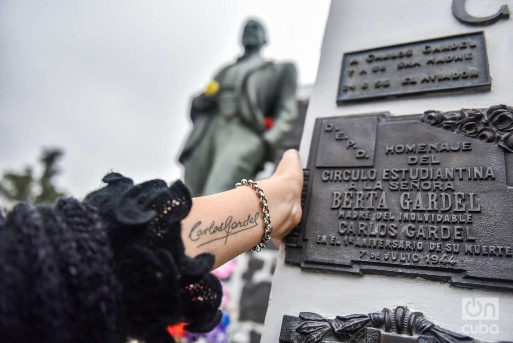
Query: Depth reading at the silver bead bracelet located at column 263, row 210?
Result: approx. 57.3 cm
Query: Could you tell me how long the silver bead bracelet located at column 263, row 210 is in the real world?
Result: approx. 6.9 cm
